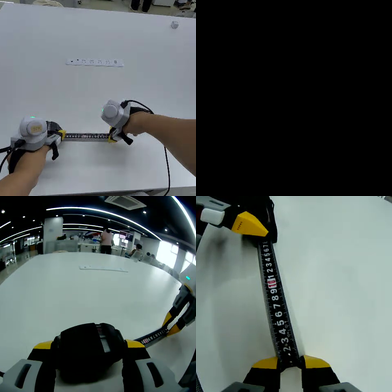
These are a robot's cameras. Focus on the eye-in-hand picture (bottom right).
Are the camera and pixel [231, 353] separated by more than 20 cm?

nope

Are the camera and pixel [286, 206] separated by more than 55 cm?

nope

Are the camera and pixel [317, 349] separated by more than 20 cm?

nope

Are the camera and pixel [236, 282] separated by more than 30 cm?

nope

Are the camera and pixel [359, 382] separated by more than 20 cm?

nope

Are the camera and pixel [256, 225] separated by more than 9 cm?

yep

